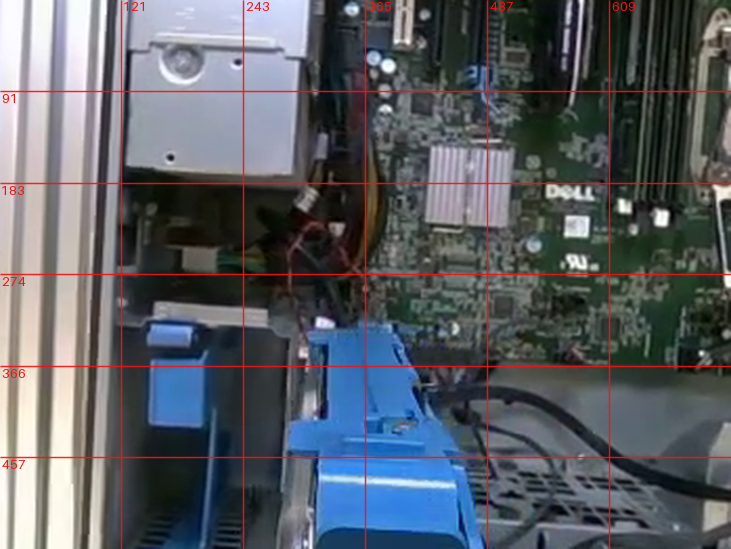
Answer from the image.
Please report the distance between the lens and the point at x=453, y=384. Roughly 18.4 inches.
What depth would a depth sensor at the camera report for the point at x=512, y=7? Roughly 18.0 inches.
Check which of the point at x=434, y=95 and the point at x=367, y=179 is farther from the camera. The point at x=434, y=95.
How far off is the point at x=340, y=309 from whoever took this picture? Roughly 16.2 inches.
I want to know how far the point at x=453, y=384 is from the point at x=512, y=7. Roughly 8.2 inches.
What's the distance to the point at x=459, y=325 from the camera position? Roughly 18.3 inches.
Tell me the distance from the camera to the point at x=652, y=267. Roughly 18.4 inches.
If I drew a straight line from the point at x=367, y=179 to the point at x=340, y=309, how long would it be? Roughly 2.6 inches.
